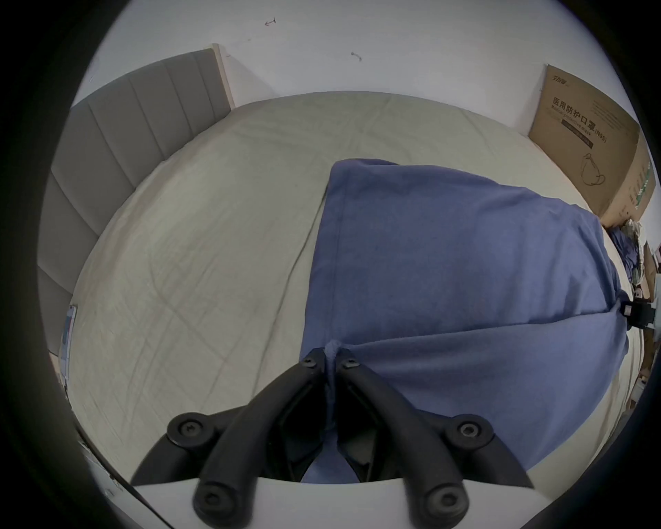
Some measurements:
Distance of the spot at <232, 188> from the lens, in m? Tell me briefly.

Along the camera's viewing axis, the spot at <232, 188> is 0.226 m out.

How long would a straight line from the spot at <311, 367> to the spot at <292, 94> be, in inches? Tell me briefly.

The spot at <292, 94> lies at a distance from the spot at <311, 367> of about 39.3 in.

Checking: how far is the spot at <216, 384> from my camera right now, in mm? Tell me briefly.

The range from the camera to the spot at <216, 384> is 106 mm.

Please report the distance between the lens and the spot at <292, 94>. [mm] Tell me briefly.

Seen from the camera, the spot at <292, 94> lies at a depth of 643 mm.

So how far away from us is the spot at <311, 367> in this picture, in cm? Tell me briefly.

From the viewpoint of this photo, the spot at <311, 367> is 8.4 cm away.

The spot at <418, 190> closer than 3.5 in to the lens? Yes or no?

no

